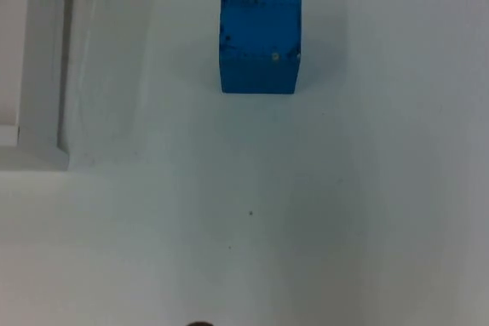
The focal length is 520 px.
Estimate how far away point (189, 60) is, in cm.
37.4
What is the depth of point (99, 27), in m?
0.380
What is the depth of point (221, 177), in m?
0.356
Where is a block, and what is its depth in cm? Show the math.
Position in the image: (260, 48)
Edge pixels: (219, 47), (301, 47)
Apparent size = 301 - 219 = 82 px
True size ~ 5.0 cm
Distance from the camera = focal length * true size / apparent size = 520 * 5.0 / 82 = 31.7 cm
